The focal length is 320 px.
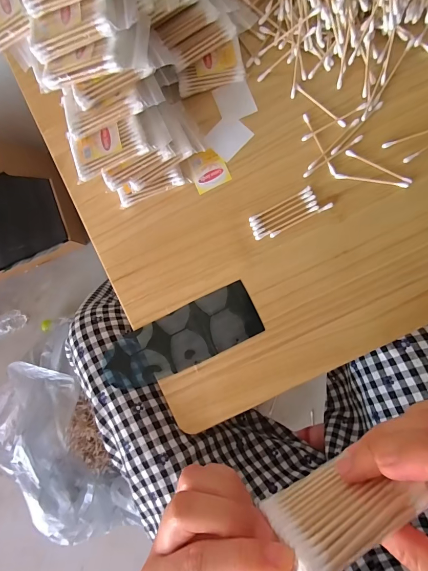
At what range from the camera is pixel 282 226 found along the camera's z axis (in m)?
0.341

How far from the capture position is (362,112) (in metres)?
0.336

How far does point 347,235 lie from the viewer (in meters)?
0.335

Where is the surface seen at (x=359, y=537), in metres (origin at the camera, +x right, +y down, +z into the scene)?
(0.064, 0.112, 0.142)

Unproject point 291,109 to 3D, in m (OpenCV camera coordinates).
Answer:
(0.083, -0.187, 0.349)

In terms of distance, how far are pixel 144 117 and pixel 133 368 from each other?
10.14 inches

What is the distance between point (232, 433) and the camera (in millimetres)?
376

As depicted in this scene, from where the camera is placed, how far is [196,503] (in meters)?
0.165

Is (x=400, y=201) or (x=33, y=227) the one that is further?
(x=33, y=227)

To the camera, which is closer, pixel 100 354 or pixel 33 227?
pixel 100 354

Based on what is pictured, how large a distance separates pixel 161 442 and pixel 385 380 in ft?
0.792

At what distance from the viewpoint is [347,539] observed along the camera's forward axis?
0.469 ft

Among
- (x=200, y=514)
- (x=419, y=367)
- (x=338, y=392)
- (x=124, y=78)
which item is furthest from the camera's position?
(x=338, y=392)

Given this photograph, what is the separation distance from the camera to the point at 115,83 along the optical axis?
0.283 meters

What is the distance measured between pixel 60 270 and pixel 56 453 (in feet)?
1.575

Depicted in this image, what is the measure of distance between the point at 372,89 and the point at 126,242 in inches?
11.99

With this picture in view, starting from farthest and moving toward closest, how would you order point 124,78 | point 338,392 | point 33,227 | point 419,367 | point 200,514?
1. point 33,227
2. point 338,392
3. point 419,367
4. point 124,78
5. point 200,514

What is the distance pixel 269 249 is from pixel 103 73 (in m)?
0.217

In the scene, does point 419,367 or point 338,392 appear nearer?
point 419,367

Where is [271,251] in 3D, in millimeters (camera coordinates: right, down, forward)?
(61, -35, 343)

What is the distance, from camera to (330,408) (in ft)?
1.399

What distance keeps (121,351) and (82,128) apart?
223 millimetres

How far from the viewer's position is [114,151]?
0.297 meters
